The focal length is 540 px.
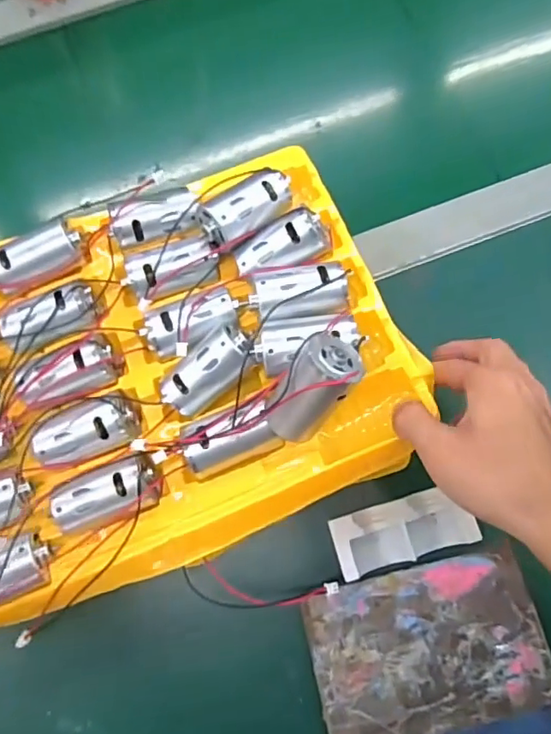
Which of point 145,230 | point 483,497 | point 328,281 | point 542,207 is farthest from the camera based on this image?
point 542,207

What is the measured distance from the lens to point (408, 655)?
35.0 centimetres

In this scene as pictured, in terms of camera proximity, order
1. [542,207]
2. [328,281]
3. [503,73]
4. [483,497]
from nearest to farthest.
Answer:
[483,497] < [328,281] < [542,207] < [503,73]

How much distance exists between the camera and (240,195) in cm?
35.5

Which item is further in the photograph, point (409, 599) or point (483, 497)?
point (409, 599)

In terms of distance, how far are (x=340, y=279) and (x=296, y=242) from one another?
38mm

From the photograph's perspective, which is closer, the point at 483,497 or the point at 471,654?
the point at 483,497

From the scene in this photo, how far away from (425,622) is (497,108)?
1213 millimetres

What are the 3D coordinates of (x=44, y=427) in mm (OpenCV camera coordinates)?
(-142, 37, 338)

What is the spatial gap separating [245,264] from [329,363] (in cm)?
10.6

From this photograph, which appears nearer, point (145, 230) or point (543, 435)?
point (543, 435)

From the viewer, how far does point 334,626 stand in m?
0.36

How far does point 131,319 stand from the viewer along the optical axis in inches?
14.55

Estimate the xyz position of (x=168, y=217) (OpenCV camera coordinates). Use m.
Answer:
(-0.074, -0.104, 0.375)

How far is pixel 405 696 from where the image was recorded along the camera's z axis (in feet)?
1.13

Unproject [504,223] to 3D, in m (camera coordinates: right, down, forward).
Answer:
(0.188, -0.118, 0.437)

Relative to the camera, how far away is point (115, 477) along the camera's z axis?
329 mm

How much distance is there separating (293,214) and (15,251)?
7.30 inches

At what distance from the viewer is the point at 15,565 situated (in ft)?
1.05

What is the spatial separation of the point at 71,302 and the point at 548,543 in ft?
1.00

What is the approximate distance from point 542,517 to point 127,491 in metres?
0.23

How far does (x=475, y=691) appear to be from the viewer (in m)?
0.34

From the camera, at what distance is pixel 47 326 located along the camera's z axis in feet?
1.17
